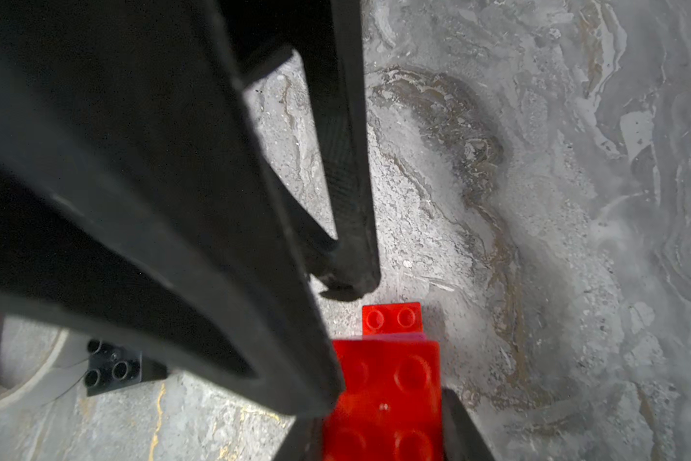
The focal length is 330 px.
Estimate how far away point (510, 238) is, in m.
0.196
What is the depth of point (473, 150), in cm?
21.5
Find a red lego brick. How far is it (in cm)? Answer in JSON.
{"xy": [381, 431], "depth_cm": 8.2}
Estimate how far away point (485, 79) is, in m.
0.231
